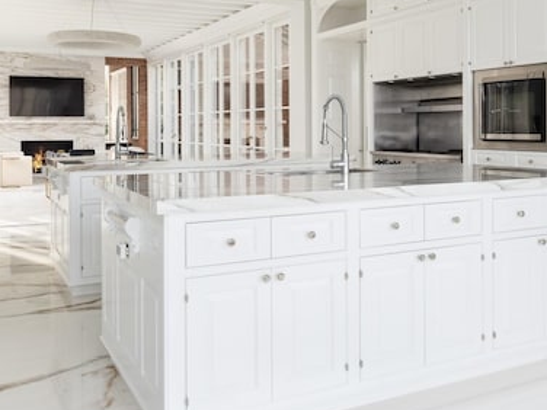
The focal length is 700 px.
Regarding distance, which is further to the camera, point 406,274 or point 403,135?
point 403,135

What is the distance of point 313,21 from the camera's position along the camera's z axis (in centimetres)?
782

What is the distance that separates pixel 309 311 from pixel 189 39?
33.8 feet

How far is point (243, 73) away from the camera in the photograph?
10.4 meters

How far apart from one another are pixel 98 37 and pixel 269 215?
23.9ft

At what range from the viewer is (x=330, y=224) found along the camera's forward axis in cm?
248

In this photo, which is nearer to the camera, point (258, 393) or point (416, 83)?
point (258, 393)

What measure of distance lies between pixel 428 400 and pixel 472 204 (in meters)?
0.79

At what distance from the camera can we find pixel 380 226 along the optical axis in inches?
102

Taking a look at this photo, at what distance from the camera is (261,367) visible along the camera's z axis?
2.39 meters

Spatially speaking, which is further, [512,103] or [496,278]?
[512,103]

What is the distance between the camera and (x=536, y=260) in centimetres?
296

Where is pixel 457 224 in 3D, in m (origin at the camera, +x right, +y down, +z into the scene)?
(0.73, 0.08, 2.74)

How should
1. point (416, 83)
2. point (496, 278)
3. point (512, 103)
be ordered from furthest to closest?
1. point (416, 83)
2. point (512, 103)
3. point (496, 278)

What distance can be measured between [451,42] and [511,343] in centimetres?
336

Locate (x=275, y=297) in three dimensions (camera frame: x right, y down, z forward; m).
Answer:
(0.01, 0.32, 2.40)

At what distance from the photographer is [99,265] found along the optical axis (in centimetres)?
470

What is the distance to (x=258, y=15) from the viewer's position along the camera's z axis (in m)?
9.36

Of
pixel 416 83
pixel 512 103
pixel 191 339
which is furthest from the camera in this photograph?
pixel 416 83

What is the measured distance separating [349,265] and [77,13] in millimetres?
9377

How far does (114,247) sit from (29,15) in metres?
9.19

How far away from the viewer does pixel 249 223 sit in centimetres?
233

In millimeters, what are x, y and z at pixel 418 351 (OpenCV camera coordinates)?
(563, 567, 2700)
